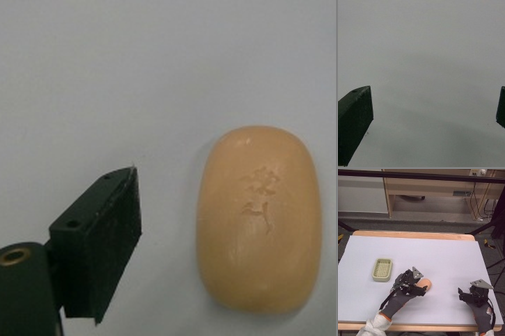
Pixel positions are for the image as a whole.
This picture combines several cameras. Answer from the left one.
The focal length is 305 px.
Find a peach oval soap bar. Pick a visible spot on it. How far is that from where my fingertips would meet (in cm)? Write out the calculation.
Where the fingertips would meet: at (240, 188), depth ~ 11.4 cm
Peach oval soap bar: at (259, 216), depth ~ 13.2 cm
Ahead = object depth - fingertip depth = 13.2 - 11.4 = 1.8 cm
Right of the fingertips ~ 1.0 cm
Down from the fingertips ~ 1.3 cm
Total distance = sqrt(ahead**2 + right**2 + down**2) = sqrt(1.8**2 + 1.0**2 + 1.3**2) = 2.4 cm
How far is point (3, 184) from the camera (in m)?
0.175
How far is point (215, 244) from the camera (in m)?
0.132
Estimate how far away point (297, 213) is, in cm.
13.3
